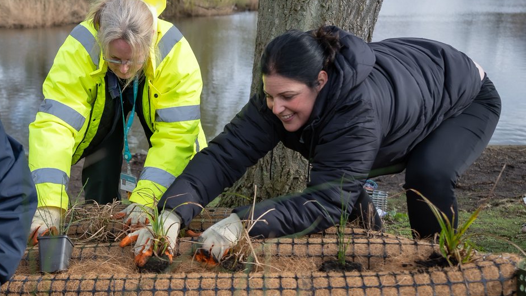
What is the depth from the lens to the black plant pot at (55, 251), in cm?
261.3
